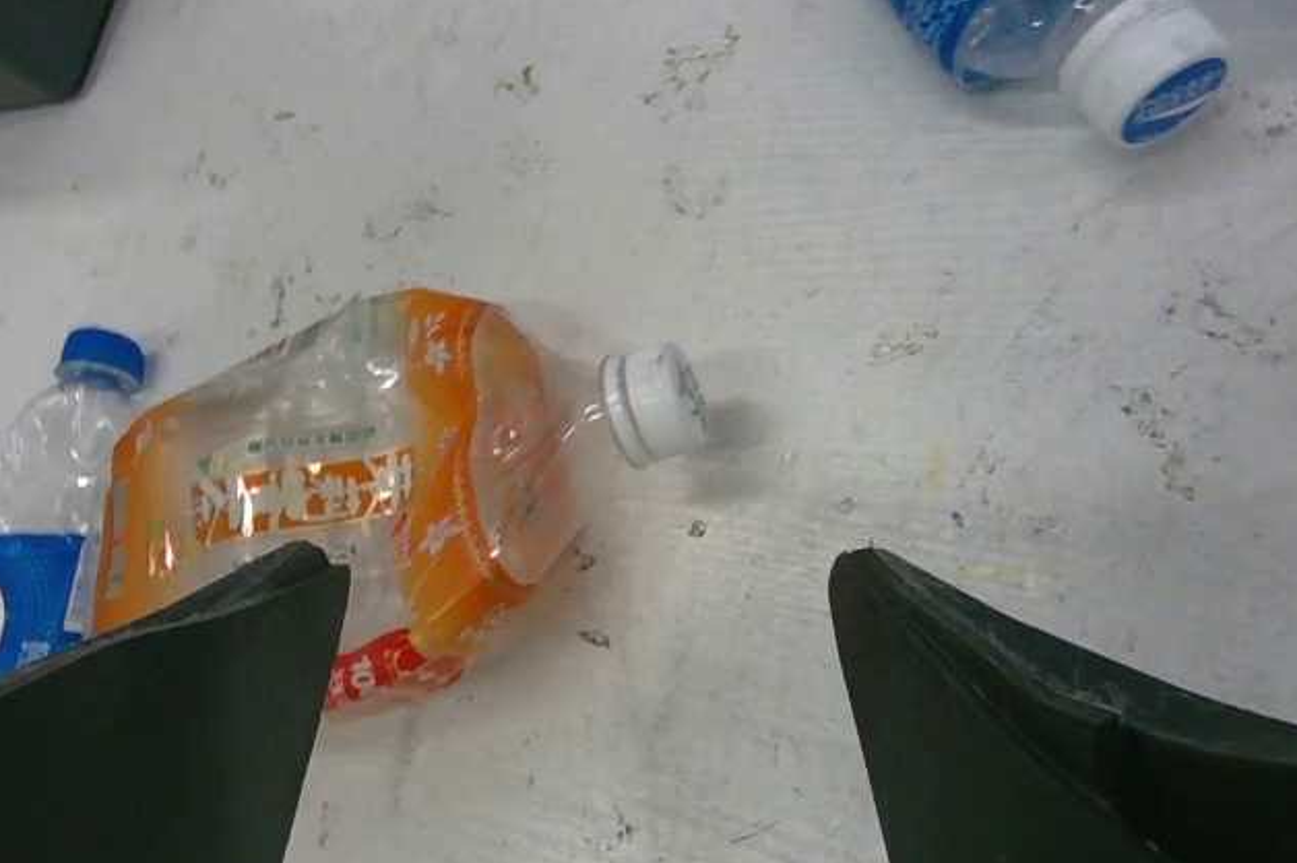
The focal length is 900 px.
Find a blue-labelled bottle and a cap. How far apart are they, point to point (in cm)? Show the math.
Blue-labelled bottle: at (1093, 25), depth ≈ 20.4 cm
Cap: at (1147, 67), depth ≈ 19.7 cm
Gap across the image ≈ 1.5 cm
Depth gap = 20.4 − 19.7 = 0.7 cm
Total distance = √(gap across the image² + depth gap²) = √(1.5² + 0.7²) = 1.7 cm
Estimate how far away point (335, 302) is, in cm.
35.0
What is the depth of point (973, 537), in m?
0.229
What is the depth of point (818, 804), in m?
0.229
